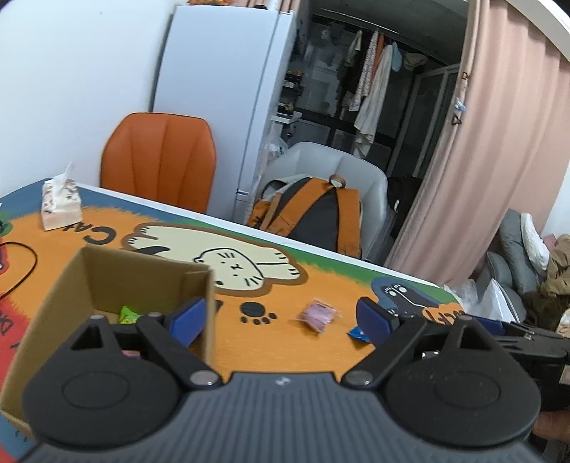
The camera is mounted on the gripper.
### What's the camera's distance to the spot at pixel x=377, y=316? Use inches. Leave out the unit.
4.3

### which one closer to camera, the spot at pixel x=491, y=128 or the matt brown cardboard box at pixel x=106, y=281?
matt brown cardboard box at pixel x=106, y=281

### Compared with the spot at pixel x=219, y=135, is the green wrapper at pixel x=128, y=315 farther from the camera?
no

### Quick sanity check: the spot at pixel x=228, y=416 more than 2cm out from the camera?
yes

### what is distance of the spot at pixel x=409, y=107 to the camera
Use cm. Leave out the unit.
267.7

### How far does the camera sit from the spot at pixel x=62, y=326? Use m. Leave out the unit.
0.179

